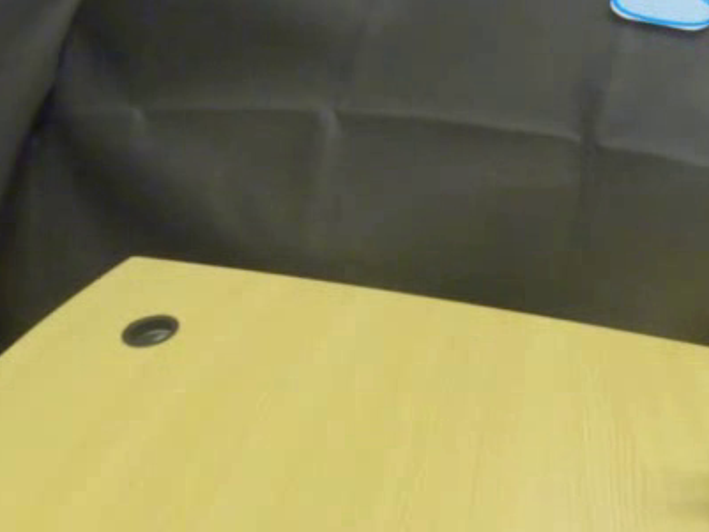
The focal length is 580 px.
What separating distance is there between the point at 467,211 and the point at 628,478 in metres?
0.423

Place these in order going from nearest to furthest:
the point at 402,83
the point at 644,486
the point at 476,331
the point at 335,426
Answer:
the point at 644,486 → the point at 335,426 → the point at 476,331 → the point at 402,83

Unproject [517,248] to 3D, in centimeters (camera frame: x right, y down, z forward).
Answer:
(19.1, -2.4, 65.3)

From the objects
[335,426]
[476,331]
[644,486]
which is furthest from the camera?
[476,331]

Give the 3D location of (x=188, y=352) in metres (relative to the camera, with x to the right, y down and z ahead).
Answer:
(-0.154, 0.074, 0.492)

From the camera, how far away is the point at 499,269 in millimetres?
668

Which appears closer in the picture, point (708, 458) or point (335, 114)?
point (708, 458)

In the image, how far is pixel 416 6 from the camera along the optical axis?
0.628 m

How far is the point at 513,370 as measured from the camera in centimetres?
45.4

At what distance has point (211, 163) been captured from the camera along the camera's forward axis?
2.575 ft

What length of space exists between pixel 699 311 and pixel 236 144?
65.8cm

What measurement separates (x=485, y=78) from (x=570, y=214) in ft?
0.693

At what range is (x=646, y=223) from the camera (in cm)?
58.5

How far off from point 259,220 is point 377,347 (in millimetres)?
358

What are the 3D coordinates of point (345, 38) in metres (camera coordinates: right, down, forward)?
(-0.046, -0.318, 0.667)

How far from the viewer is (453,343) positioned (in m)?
0.498

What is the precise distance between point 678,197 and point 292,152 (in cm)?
47.9

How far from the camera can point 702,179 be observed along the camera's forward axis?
0.546 metres

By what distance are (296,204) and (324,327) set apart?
0.273m

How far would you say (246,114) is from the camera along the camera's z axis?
744 mm

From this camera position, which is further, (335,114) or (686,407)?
(335,114)

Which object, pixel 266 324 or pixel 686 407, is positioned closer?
pixel 686 407

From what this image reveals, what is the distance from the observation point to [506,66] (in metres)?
0.605
